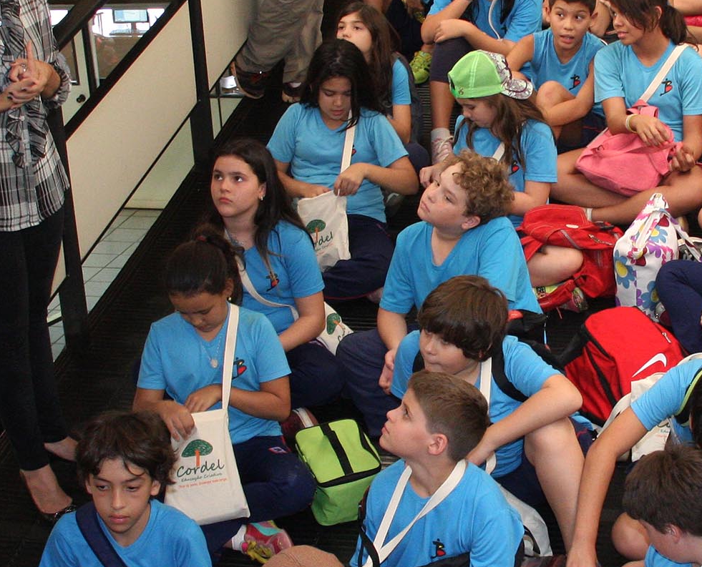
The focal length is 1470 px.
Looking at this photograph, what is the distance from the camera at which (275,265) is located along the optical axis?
4730 mm

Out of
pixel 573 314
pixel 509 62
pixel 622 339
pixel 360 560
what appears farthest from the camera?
pixel 509 62

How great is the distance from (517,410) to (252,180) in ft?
4.04

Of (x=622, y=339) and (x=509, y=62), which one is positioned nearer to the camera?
(x=622, y=339)

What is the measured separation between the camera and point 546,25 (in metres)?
6.53

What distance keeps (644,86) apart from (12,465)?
275 cm

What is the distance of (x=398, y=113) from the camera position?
5953mm

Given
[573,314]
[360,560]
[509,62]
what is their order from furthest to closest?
[509,62] > [573,314] > [360,560]

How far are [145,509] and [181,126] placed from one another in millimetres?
2305

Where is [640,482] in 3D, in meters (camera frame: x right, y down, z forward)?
(0.61, 0.42, 3.09)

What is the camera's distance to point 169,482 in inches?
156

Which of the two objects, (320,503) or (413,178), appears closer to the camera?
(320,503)

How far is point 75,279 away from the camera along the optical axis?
4753mm

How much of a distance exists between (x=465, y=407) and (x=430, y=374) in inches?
5.3

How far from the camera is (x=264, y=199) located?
15.3 ft

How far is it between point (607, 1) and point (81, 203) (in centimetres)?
262

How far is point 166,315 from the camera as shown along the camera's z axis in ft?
16.2

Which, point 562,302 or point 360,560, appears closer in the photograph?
point 360,560

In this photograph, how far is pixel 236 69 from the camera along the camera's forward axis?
633 centimetres

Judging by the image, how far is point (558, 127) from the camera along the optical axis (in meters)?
5.98

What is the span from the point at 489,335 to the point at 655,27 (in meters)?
2.19

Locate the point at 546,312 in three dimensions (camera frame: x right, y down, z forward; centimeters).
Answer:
(68, 10, 508)

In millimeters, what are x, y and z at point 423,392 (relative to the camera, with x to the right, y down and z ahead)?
(173, 258, 3488)
